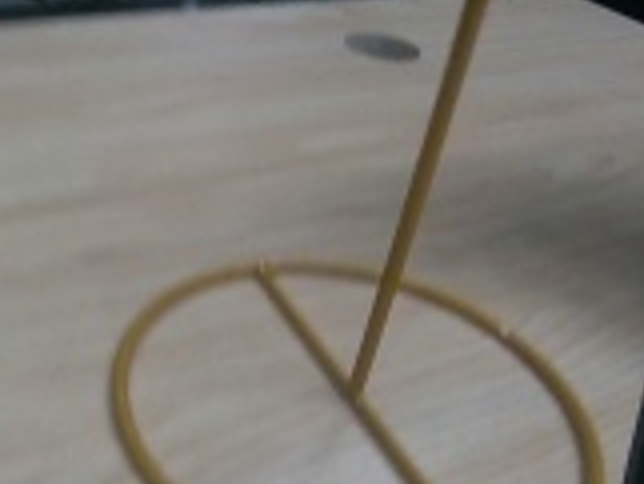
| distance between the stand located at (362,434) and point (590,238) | 8 inches |
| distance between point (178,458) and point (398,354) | 4 inches |
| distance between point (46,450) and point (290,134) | 10 inches |
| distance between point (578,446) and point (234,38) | 14 inches |
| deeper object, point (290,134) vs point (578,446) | point (290,134) |
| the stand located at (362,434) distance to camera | 11 inches |
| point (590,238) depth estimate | 17 inches |
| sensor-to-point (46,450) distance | 10 inches |
